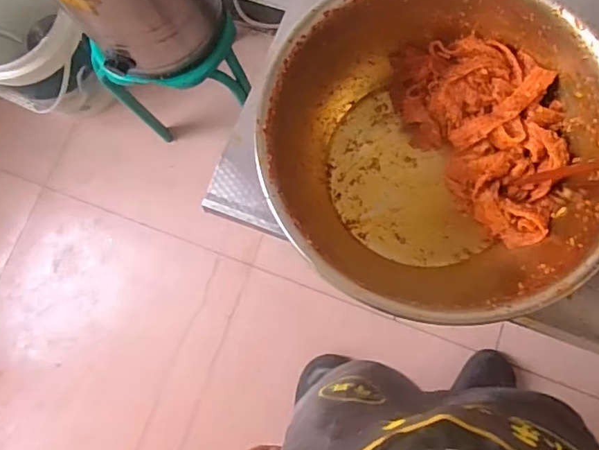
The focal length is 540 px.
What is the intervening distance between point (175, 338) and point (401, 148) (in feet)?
2.987

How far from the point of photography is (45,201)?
4.999 feet

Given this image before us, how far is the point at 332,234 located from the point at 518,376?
810mm

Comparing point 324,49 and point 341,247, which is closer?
point 324,49

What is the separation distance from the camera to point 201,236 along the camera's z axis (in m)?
1.437

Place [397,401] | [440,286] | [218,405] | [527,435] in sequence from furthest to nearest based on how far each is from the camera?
[218,405]
[397,401]
[440,286]
[527,435]

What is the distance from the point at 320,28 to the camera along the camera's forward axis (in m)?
0.616

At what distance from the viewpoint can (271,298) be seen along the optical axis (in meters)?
1.415

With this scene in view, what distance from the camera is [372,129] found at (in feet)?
2.476

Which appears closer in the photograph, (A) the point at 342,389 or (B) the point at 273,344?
(A) the point at 342,389

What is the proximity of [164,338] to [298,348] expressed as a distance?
343 mm

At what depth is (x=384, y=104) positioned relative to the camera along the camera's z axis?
760 mm

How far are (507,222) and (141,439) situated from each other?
3.631 feet

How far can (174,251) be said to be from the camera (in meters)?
1.461

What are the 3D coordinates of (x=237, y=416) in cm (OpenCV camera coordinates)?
(-15.1, 46.2, 139.9)

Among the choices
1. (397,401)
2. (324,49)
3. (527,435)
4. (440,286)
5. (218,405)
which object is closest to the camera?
(527,435)

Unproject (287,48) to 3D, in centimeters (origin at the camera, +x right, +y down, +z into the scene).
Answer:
(-1.3, -20.3, 59.8)

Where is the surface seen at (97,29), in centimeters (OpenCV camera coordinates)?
(-33.2, -32.5, 86.8)

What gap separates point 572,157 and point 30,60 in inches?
47.12

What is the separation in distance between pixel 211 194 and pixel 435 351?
0.725m

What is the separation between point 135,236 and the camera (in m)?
1.490

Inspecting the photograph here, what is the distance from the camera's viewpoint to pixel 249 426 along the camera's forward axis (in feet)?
4.587

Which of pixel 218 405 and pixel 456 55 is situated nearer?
pixel 456 55
